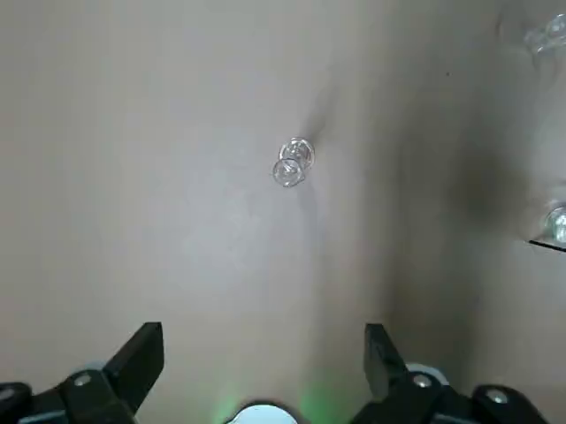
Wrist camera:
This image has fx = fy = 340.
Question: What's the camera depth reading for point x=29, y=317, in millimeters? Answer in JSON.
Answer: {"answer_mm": 692}

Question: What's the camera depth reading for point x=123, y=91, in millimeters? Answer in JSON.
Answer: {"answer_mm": 571}

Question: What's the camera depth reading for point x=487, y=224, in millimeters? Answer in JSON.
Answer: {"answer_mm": 589}

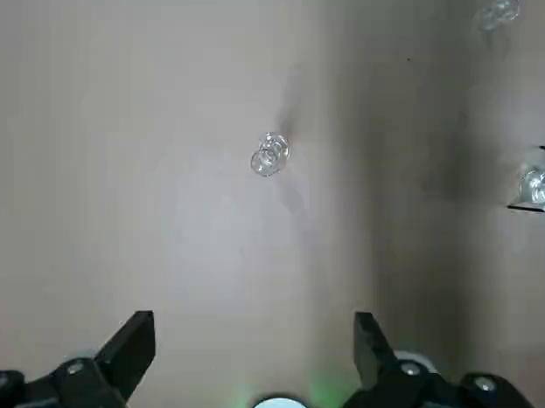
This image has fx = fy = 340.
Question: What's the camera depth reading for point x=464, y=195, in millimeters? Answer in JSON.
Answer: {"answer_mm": 608}

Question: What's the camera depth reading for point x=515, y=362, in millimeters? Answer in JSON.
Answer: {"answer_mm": 675}

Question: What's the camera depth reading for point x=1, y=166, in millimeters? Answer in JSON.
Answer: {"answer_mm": 622}

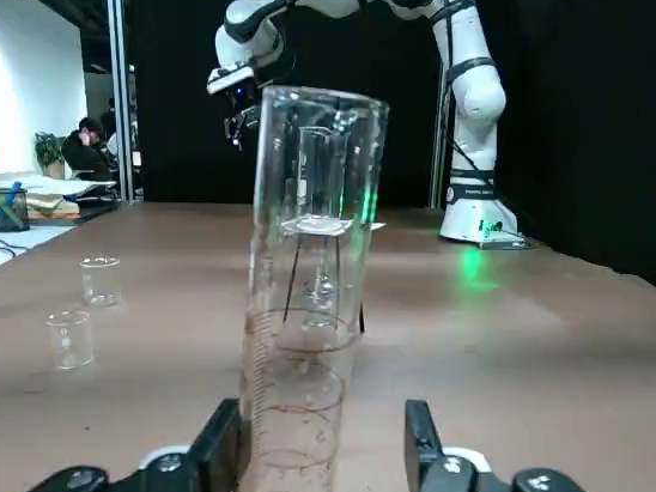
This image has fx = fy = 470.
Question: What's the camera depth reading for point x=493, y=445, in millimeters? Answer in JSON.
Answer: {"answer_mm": 361}

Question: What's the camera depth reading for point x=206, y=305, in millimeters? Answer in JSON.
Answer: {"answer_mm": 668}

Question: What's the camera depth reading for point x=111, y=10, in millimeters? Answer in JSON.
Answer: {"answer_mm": 1537}

